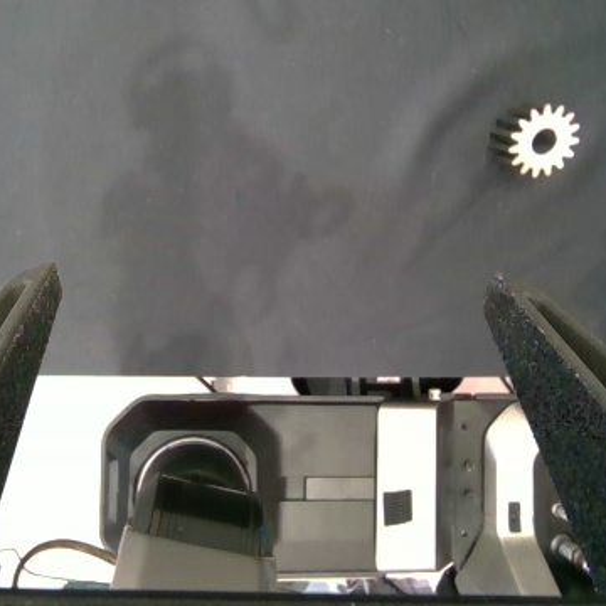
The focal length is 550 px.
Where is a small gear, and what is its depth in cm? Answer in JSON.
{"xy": [532, 137], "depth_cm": 33.0}
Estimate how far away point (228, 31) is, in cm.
31.3
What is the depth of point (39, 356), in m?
0.112
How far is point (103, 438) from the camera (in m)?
0.448
